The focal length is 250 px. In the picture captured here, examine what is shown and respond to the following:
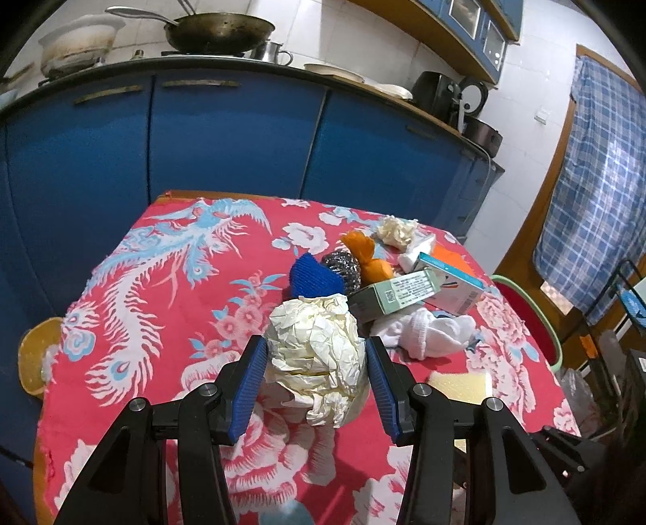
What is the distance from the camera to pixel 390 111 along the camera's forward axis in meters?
0.605

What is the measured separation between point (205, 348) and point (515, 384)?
0.321 metres

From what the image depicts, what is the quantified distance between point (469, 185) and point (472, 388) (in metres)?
1.210

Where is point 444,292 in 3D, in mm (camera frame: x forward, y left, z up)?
(262, -139, -33)

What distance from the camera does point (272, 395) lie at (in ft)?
0.500

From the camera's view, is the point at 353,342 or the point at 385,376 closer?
the point at 385,376

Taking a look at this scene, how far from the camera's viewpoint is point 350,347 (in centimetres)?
10.9

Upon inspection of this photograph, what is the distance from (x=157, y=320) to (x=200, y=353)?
0.171ft

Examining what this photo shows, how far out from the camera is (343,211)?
0.428 meters

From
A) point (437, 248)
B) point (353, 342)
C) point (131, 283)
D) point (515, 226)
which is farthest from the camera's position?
point (515, 226)

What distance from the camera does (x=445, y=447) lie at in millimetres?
47

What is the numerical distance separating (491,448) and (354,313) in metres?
0.160

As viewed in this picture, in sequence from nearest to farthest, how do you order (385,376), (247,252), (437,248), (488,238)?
(385,376) < (247,252) < (437,248) < (488,238)

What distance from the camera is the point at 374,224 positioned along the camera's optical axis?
0.417 metres

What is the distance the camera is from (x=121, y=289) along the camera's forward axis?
0.182 meters

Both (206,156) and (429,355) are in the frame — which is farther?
(206,156)

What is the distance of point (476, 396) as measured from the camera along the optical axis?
0.475 feet

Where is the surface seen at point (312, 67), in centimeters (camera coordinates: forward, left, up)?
(65.5, 3.1, 66.1)

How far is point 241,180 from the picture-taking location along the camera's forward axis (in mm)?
539

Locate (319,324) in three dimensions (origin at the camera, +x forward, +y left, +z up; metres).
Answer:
(0.107, 0.001, -0.027)

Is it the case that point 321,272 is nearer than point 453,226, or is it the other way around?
point 321,272

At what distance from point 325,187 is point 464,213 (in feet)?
3.109

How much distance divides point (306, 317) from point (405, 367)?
4.8cm
